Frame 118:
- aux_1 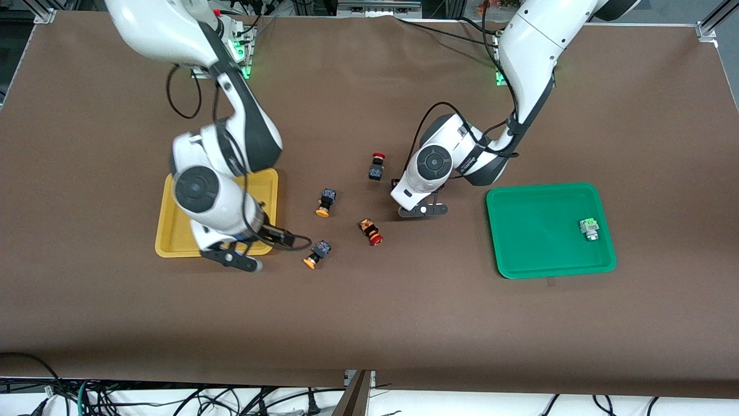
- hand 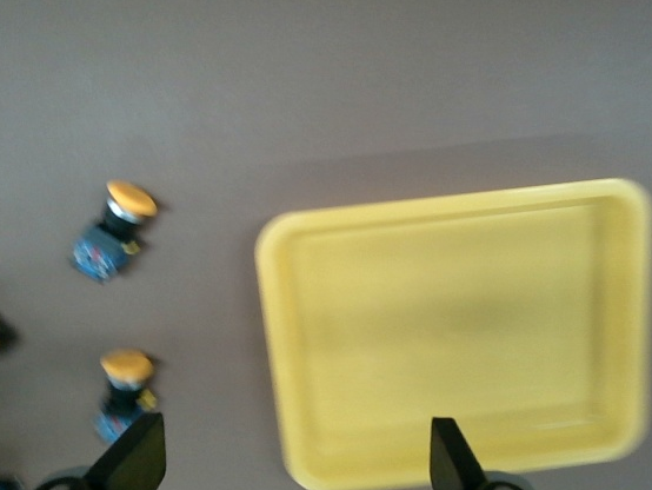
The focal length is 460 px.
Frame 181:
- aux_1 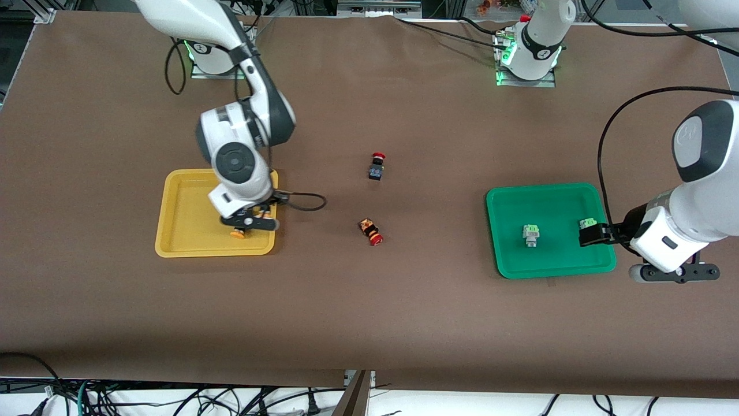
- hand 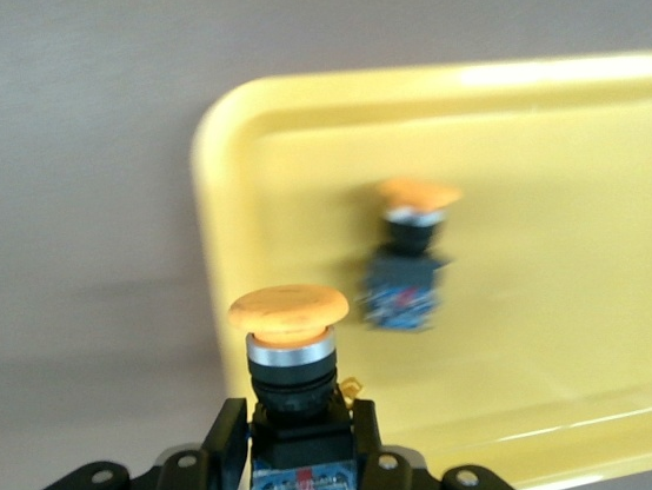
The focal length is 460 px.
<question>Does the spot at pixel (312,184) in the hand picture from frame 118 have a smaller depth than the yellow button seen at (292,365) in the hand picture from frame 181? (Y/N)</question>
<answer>N</answer>
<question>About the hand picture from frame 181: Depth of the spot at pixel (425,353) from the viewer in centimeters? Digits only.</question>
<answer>28.4</answer>
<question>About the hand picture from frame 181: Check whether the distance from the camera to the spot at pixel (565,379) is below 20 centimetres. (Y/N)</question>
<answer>N</answer>
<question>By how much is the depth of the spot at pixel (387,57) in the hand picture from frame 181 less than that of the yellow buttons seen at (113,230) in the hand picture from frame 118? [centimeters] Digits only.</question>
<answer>13.4</answer>
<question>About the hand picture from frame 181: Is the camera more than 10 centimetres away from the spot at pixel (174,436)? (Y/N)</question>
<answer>Y</answer>
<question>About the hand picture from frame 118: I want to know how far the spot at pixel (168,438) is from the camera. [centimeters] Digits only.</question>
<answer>43.5</answer>
